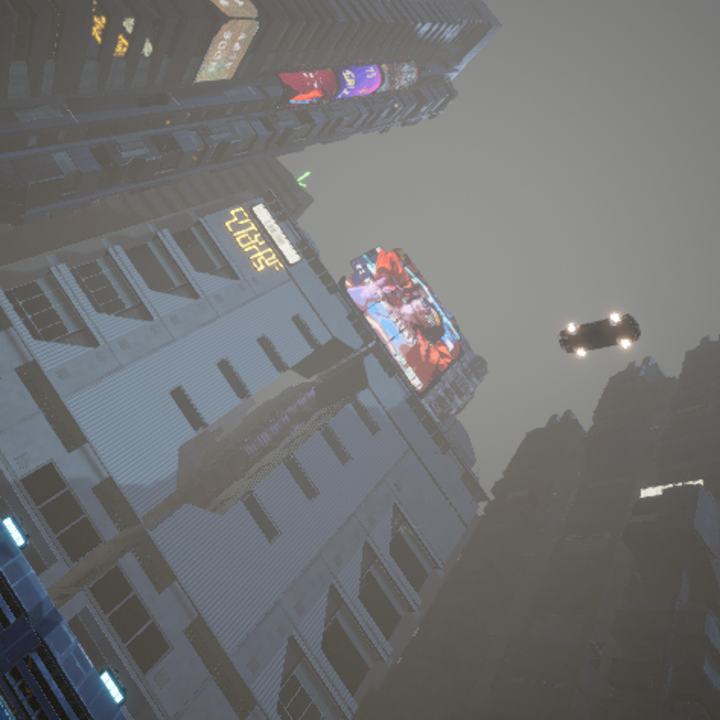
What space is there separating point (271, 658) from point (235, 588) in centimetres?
649

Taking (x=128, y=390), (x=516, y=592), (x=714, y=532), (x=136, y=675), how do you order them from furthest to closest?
(x=516, y=592) → (x=714, y=532) → (x=128, y=390) → (x=136, y=675)

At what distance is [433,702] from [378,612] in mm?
9172

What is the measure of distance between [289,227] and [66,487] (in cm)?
4069

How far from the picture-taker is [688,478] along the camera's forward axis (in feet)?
184

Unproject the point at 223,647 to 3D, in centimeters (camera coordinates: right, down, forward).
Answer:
(-1149, 2337, 4184)

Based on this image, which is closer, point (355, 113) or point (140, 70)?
point (140, 70)

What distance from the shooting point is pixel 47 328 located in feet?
137

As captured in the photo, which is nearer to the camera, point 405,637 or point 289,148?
point 405,637

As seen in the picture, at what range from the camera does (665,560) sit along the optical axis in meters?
48.6

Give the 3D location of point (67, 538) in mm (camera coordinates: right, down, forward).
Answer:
(-22996, 13808, 37759)

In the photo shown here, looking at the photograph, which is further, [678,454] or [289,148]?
[289,148]

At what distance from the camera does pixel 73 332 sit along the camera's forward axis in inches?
1694

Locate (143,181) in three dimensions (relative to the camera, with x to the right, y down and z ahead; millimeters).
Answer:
(-24574, -20245, 51320)

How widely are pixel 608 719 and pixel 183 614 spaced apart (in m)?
32.2

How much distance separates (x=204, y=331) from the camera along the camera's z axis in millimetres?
50917

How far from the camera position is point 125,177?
49100 millimetres

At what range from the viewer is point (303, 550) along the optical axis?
163ft

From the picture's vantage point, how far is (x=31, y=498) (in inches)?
1446

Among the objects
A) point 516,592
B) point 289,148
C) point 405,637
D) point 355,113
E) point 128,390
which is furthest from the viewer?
point 355,113

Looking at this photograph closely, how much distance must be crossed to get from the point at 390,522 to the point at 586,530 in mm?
24697

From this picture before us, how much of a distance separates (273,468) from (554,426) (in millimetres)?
51079

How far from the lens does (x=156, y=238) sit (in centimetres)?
5179
